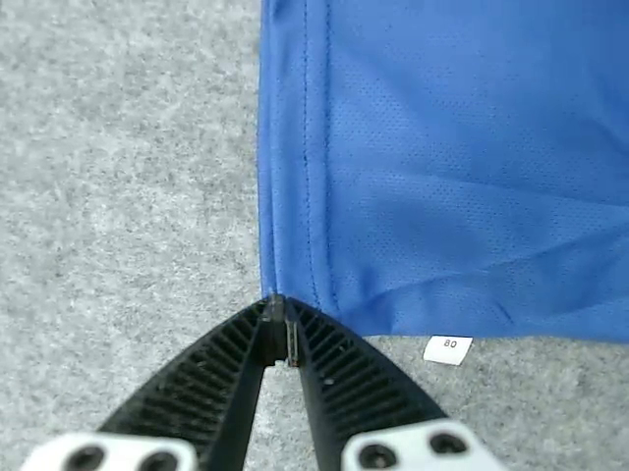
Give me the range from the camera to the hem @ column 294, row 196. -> 14.3 cm
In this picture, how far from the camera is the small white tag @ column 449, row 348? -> 16.5 cm
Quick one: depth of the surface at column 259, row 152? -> 14.5 cm
